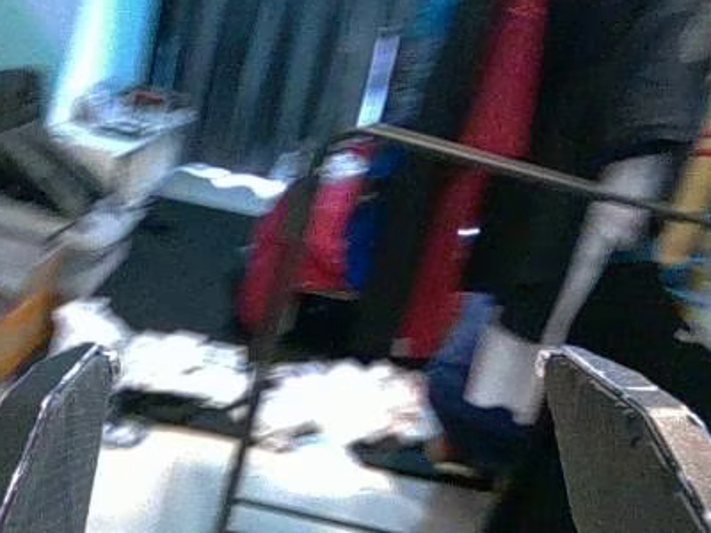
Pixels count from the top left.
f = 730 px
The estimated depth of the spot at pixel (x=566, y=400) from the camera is 0.108 m.
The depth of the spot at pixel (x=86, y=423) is 0.094 m.
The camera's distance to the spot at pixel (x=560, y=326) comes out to 1.073 m.
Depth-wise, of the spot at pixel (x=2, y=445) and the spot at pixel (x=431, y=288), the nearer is the spot at pixel (x=2, y=445).
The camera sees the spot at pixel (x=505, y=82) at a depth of 0.949 m.
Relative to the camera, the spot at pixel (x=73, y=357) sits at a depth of 0.097 m.
